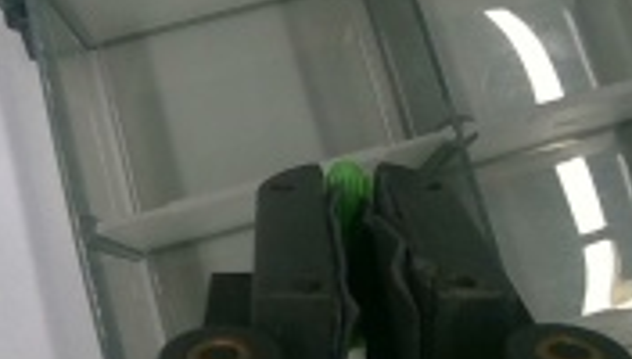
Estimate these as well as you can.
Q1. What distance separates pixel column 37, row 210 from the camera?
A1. 0.169 m

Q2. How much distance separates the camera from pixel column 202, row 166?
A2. 0.171 m

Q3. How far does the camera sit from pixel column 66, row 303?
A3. 0.166 m

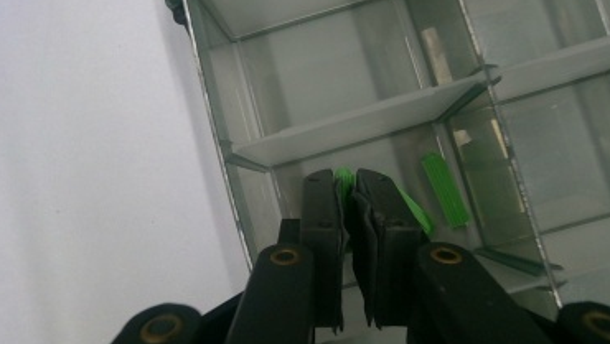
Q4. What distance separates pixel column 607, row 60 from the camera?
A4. 0.098 m

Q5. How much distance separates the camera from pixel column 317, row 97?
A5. 0.127 m

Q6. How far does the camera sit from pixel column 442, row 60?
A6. 0.115 m

